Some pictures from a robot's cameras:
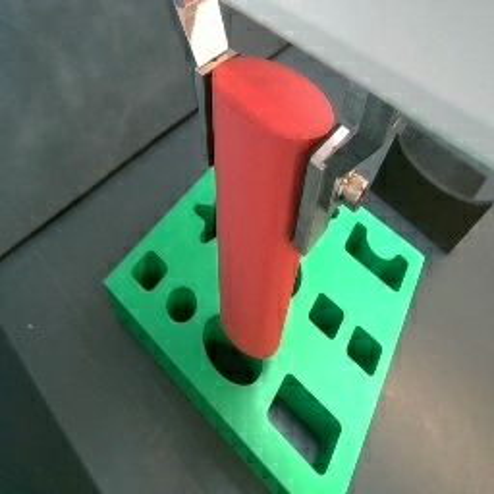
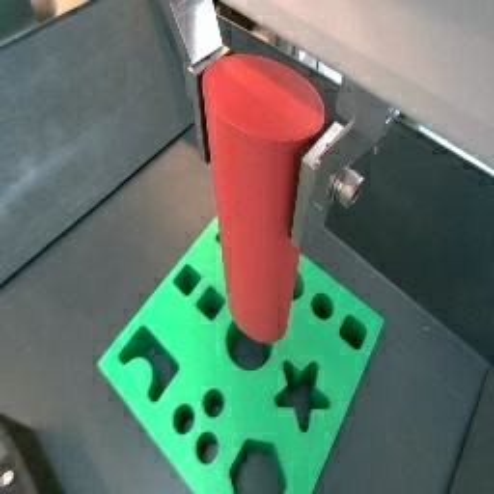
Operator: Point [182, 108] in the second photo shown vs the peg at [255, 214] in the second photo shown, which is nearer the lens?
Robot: The peg at [255, 214] in the second photo shown.
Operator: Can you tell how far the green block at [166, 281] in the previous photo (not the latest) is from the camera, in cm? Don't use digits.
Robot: Twenty-seven centimetres.
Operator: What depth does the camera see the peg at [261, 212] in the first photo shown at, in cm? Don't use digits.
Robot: Thirteen centimetres.
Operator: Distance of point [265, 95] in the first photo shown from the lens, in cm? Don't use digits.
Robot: Twelve centimetres.
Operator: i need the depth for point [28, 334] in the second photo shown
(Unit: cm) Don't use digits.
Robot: Thirty-nine centimetres.
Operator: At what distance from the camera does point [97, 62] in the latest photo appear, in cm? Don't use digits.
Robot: Fifty centimetres.
